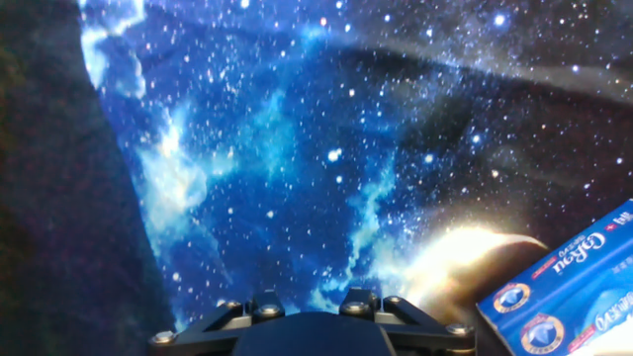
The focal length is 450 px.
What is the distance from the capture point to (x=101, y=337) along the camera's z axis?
35.1cm

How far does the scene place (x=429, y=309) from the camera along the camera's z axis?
352 mm

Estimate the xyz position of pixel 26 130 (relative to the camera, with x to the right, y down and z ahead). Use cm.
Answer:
(-19.4, -2.5, 32.0)

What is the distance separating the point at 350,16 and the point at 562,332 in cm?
25.2

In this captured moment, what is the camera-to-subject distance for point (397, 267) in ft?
1.137

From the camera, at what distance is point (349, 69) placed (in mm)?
316

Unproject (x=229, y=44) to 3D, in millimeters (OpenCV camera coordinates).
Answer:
(-58, -81, 311)

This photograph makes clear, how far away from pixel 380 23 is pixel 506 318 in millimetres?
215

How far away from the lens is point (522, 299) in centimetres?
32.6

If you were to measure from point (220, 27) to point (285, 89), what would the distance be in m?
0.057

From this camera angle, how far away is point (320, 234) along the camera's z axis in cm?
34.1

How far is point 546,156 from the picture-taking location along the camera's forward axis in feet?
1.095

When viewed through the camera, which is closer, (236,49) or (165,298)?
(236,49)

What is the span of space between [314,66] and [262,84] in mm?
36

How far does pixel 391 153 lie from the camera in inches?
12.93

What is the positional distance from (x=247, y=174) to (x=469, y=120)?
0.513 ft

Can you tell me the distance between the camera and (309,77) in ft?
1.039

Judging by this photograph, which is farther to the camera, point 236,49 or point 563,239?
point 563,239

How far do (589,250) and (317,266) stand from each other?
186mm

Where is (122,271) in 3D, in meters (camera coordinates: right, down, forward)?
(-0.139, 0.073, 0.340)

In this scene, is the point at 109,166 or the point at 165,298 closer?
the point at 109,166
